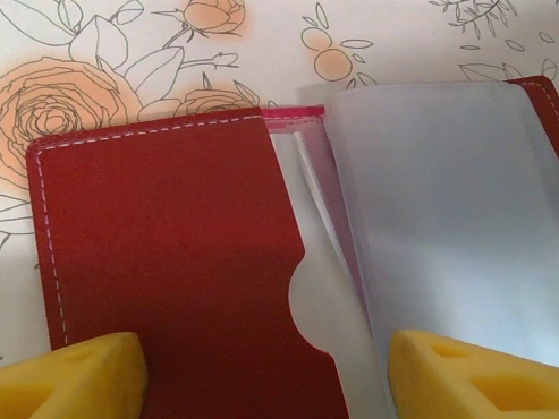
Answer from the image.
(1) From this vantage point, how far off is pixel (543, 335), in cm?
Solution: 11.4 centimetres.
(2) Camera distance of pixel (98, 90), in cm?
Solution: Depth: 11.3 centimetres.
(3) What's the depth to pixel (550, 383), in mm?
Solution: Somewhere near 70 millimetres.
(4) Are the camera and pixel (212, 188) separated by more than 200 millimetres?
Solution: No
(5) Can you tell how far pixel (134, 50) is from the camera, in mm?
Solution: Depth: 119 millimetres.
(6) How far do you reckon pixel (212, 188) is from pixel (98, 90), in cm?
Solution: It comes to 4.1 centimetres.
